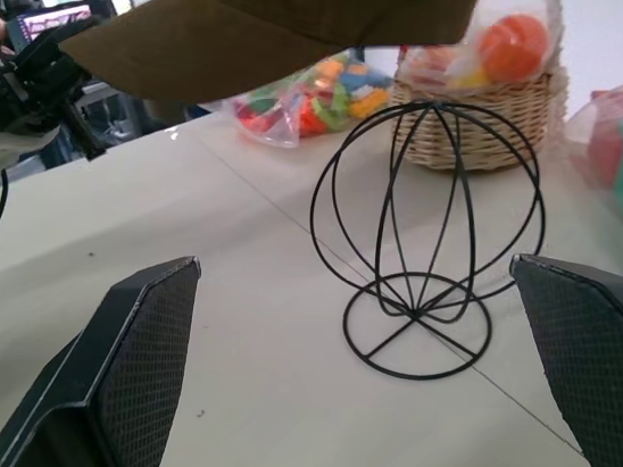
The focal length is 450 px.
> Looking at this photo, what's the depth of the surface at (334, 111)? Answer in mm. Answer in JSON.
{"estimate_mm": 705}
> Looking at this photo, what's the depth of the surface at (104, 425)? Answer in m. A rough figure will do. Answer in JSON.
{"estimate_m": 0.06}
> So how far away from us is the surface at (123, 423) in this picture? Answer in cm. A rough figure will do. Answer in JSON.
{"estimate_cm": 6}
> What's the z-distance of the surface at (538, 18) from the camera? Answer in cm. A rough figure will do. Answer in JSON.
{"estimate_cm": 50}
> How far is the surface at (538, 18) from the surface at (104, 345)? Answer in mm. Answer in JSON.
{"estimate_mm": 570}
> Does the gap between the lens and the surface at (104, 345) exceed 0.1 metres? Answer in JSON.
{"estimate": false}
